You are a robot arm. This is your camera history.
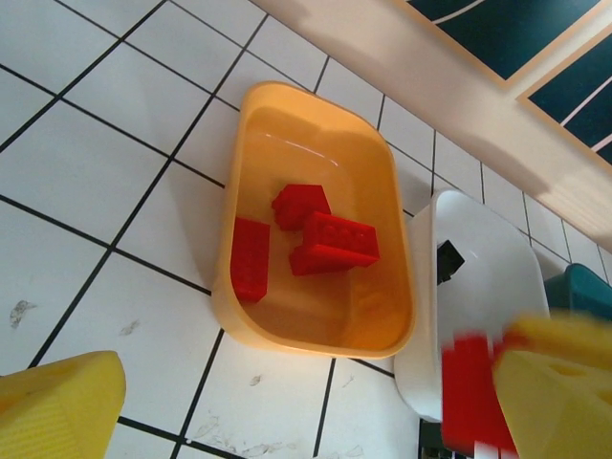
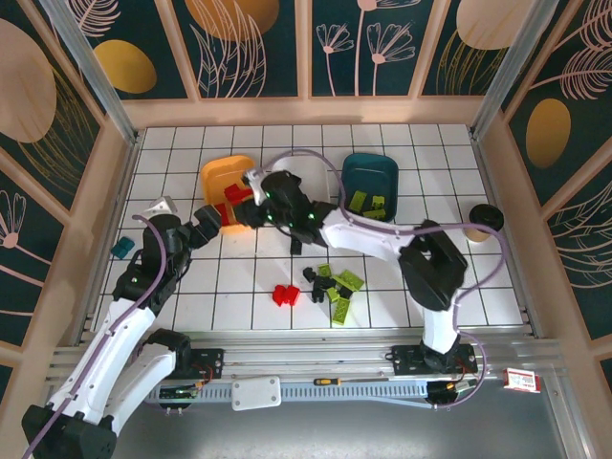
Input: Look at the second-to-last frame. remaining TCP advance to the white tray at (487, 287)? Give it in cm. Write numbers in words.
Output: Thirty-one centimetres.
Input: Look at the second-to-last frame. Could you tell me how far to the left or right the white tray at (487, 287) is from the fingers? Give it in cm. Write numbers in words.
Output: Right twenty-two centimetres.
